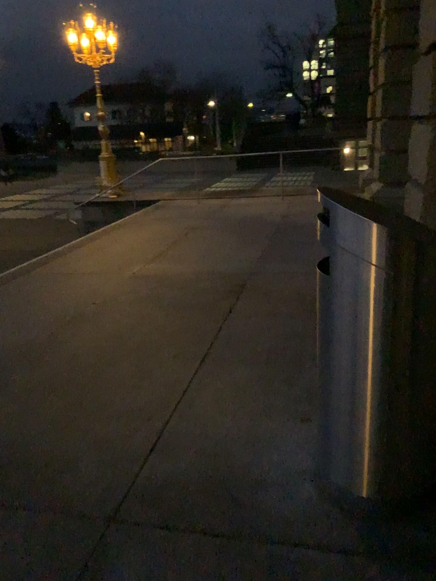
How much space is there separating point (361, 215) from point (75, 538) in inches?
65.1

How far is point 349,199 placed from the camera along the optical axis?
5.66 feet

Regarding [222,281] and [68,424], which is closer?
[68,424]

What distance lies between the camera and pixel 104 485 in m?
2.20

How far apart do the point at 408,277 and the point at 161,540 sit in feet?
4.47

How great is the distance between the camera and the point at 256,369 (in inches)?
124

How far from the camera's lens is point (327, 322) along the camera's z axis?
184cm

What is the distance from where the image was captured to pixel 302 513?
6.46ft

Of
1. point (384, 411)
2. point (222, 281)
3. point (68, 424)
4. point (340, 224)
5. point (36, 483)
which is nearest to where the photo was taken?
point (340, 224)

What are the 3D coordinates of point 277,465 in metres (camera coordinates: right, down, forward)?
(0.28, 0.84, 2.25)

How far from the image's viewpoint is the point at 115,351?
3561 millimetres

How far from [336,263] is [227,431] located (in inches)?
48.2

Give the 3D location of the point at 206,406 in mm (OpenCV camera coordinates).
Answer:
(-60, 702, 2779)

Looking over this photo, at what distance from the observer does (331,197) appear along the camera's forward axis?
1.74m

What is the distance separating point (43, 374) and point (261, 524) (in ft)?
6.44

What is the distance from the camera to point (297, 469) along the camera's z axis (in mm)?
2221

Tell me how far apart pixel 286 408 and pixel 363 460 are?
0.85 metres

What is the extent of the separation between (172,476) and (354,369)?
1.01m

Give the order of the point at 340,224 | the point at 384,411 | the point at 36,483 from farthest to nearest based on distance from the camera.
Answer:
the point at 36,483
the point at 384,411
the point at 340,224

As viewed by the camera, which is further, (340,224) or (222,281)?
(222,281)

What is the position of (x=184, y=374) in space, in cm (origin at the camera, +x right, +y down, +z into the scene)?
(-22, 59, 317)

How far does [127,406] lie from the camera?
283cm
